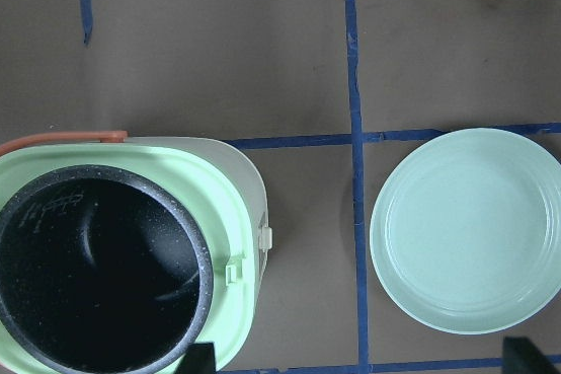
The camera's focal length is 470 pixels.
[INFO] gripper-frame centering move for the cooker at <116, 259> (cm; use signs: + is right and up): [-19, -3]
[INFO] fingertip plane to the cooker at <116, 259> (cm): 24
